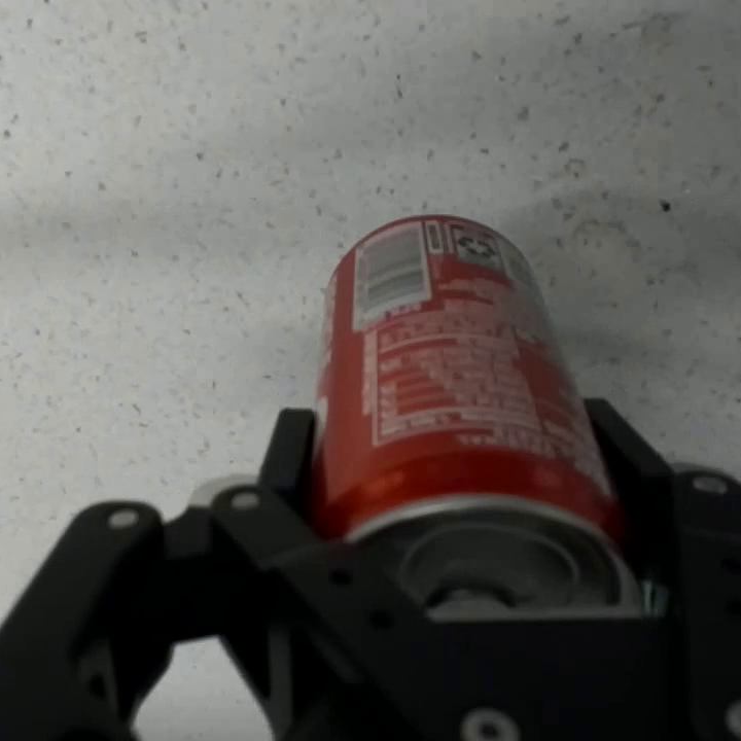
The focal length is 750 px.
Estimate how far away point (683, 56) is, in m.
0.208
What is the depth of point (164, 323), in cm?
27.9
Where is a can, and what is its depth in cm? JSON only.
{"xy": [462, 487], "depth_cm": 11.9}
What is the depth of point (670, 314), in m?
0.253
